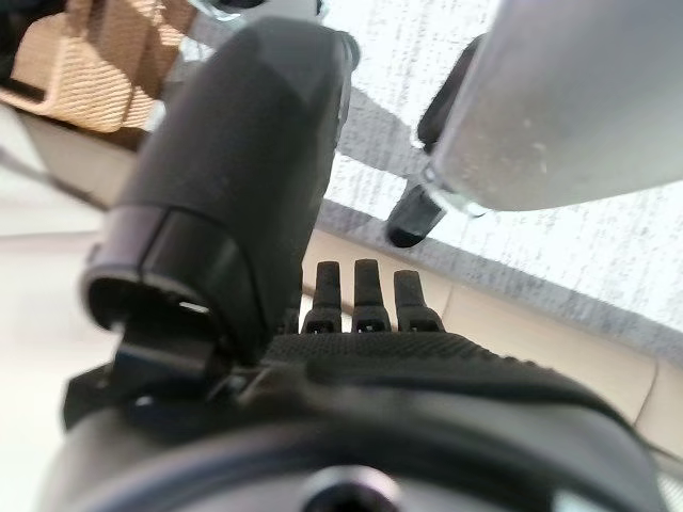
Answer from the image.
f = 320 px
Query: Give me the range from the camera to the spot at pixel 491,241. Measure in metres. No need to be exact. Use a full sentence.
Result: Seen from the camera, the spot at pixel 491,241 lies at a depth of 0.60 metres.
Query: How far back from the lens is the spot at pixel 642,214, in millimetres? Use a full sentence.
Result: Along the camera's viewing axis, the spot at pixel 642,214 is 563 millimetres out.
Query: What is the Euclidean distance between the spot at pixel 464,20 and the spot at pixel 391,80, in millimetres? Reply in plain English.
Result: Straight-line distance, the spot at pixel 464,20 to the spot at pixel 391,80: 152 millimetres.
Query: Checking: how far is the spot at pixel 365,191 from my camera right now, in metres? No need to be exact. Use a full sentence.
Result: The spot at pixel 365,191 appears at a camera distance of 0.65 metres.
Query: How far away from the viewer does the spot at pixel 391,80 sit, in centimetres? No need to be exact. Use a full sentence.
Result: The spot at pixel 391,80 has a depth from the camera of 60 centimetres.
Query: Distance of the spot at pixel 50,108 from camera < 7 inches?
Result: no
